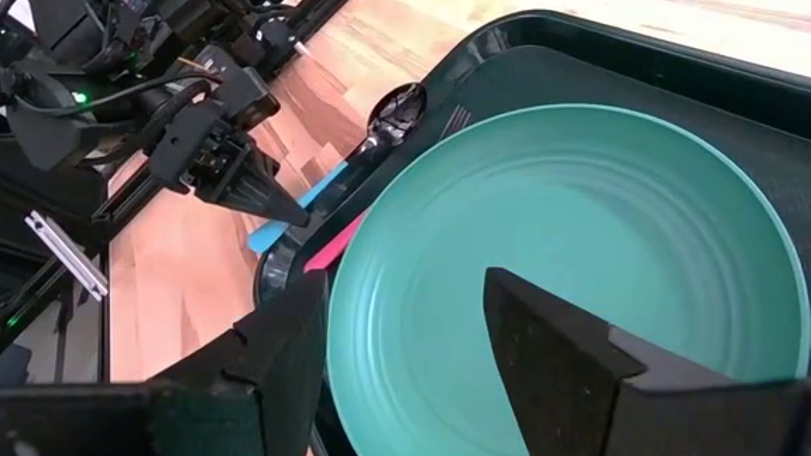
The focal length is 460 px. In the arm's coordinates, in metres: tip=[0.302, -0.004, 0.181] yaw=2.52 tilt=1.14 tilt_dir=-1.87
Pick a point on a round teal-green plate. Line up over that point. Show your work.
Round teal-green plate: at (580, 195)
Spot straight below the gripper: (596, 431)
Error right in the picture ≈ 0.030 m (measured in the arm's xy plane; from this camera angle, the point appears left of the landing spot)
Error up in the picture ≈ 0.136 m
Picture right, in the arm's axes = (cos(yaw), sin(yaw)) = (cos(2.52), sin(2.52)) = (-0.813, 0.582)
Picture up, in the arm's axes = (-sin(yaw), cos(yaw)) = (-0.582, -0.813)
Move = error right · picture right + error up · picture up = 0.030 · (-0.813, 0.582) + 0.136 · (-0.582, -0.813) = (-0.104, -0.093) m
Goal = tip + move = (0.302, -0.004) + (-0.104, -0.093) = (0.198, -0.097) m
Length of the move = √((-0.104)² + (-0.093)²) = 0.140 m
Lined up already (within 0.02 m)? 0.140 ≥ 0.02, so no
